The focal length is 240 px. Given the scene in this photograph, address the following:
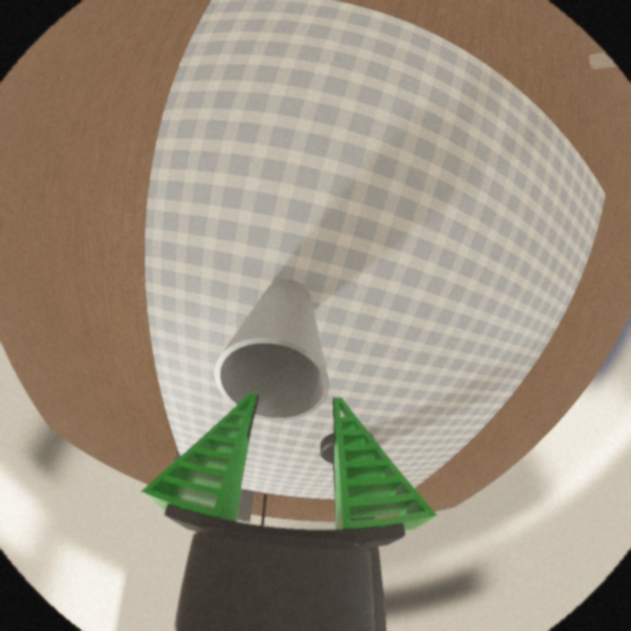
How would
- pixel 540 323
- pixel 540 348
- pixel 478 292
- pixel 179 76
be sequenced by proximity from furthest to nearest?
pixel 540 348 → pixel 540 323 → pixel 478 292 → pixel 179 76

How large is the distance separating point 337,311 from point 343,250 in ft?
0.201

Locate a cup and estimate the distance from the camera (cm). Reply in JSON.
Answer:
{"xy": [276, 364], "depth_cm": 19.3}

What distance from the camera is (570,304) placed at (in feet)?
3.959

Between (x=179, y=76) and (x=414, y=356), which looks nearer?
(x=179, y=76)

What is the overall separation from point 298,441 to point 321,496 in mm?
287

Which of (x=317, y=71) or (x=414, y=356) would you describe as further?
(x=414, y=356)

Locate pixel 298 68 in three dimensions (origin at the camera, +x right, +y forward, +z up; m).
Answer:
(-0.015, 0.128, 0.207)

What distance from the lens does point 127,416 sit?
1742 mm

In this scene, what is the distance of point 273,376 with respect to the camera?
0.181 m

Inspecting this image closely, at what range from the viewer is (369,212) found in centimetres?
19.3

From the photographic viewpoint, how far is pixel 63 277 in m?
1.052

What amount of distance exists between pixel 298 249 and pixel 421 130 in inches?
6.26

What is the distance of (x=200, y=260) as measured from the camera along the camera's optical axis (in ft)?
0.692

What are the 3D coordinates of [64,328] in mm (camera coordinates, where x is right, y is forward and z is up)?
(-2094, 1255, -108)

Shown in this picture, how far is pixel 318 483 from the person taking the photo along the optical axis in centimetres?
44.3

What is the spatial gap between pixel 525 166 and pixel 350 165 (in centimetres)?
20.1

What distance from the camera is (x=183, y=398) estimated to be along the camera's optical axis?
0.305 meters
